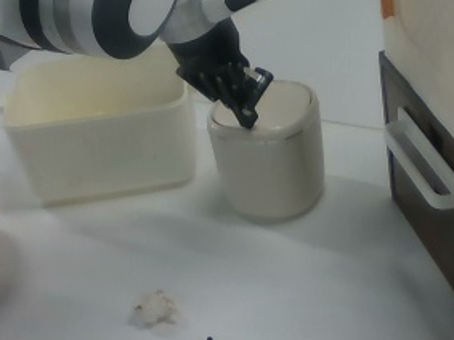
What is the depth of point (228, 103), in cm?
111.9
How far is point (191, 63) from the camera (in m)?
1.029
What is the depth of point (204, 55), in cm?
102.0
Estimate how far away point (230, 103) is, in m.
1.121
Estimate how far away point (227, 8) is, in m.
0.986
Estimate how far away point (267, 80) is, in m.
1.062
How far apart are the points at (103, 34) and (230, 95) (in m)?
0.247
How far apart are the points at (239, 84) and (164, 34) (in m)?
0.118
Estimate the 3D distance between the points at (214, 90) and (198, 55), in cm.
8.8
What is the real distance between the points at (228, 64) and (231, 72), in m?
0.011
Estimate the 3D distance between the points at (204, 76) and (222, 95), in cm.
3.8
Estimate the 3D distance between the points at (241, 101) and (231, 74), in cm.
5.7
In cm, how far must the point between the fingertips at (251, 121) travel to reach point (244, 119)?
2.3
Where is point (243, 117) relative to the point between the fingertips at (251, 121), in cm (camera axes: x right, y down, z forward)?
-0.8, -0.2, -2.5
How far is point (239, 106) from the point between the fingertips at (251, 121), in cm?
5.0
